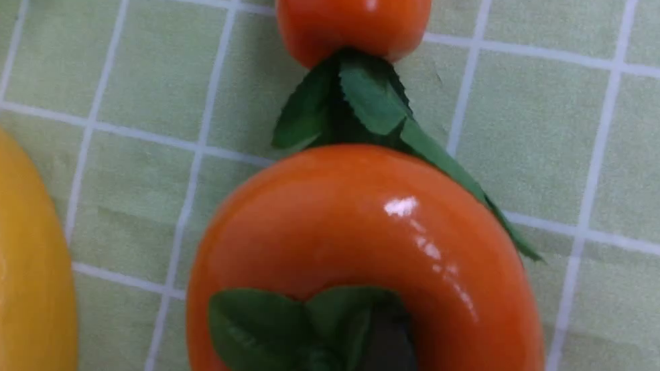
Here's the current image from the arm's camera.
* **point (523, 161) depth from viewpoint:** 17.6 centimeters
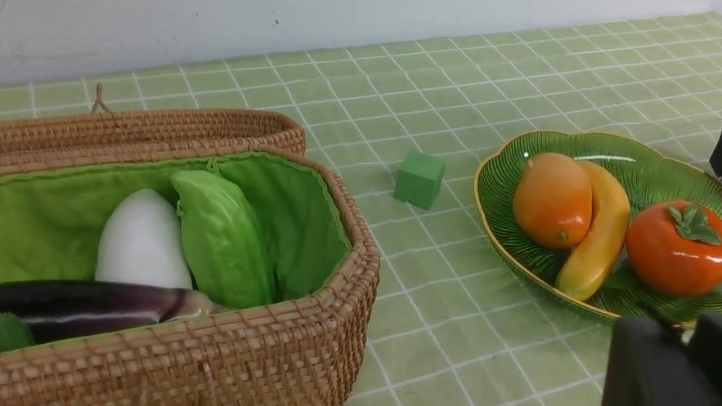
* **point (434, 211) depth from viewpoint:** 67.7 centimeters
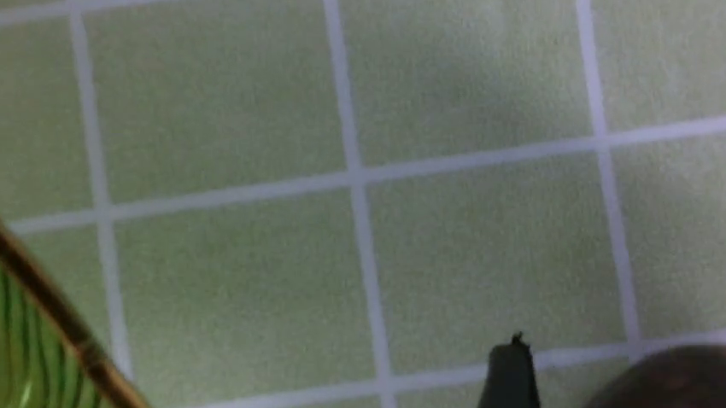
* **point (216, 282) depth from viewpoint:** 15.8 centimeters
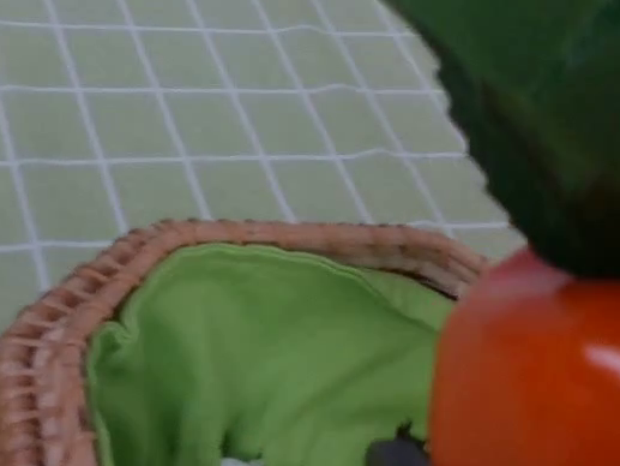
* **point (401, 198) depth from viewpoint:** 53.1 centimeters
